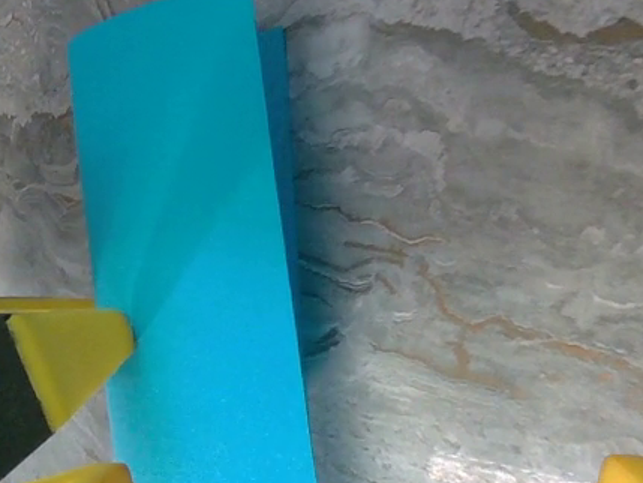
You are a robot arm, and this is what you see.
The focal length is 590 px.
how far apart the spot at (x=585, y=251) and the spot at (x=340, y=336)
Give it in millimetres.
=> ~81 mm.
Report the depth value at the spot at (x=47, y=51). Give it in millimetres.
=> ~294 mm.
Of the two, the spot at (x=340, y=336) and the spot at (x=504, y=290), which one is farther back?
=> The spot at (x=340, y=336).
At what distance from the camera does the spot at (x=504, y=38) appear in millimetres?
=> ~142 mm.
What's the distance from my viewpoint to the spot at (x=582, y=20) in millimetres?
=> ~130 mm.
